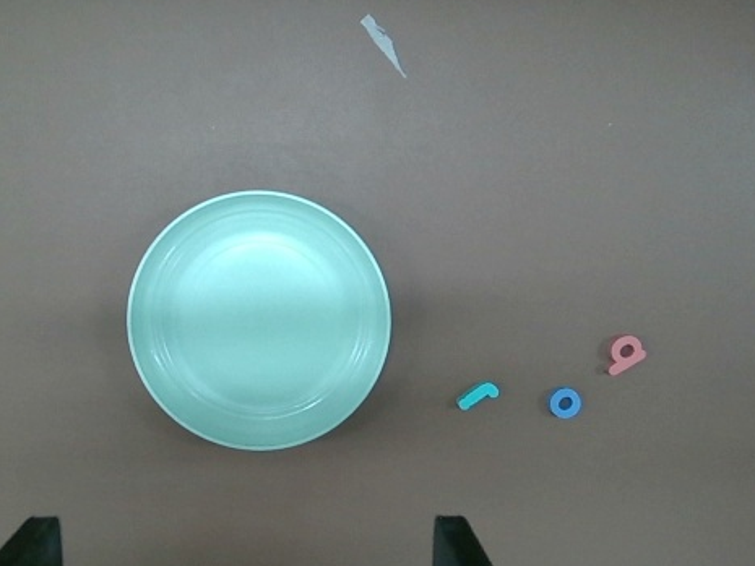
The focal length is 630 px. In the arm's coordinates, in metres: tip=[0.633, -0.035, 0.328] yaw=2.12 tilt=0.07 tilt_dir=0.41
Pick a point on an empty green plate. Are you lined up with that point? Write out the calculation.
Empty green plate: at (260, 320)
Going straight down, the gripper lands at: (280, 306)
Gap right in the picture ≈ -0.016 m
Gap up in the picture ≈ -0.010 m
Picture right, in the arm's axes = (cos(yaw), sin(yaw)) = (cos(2.12), sin(2.12)) = (-0.522, 0.853)
Picture up, in the arm's axes = (-sin(yaw), cos(yaw)) = (-0.853, -0.522)
Move = gap right × picture right + gap up × picture up = -0.016 × (-0.522, 0.853) + (-0.010) × (-0.853, -0.522) = (0.017, -0.008) m
Goal = tip + move = (0.633, -0.035) + (0.017, -0.008) = (0.650, -0.043) m
Distance to move = √(0.017² + (-0.008)²) = 0.019 m
Lined up (within 0.02 m)? 0.019 < 0.02, so yes
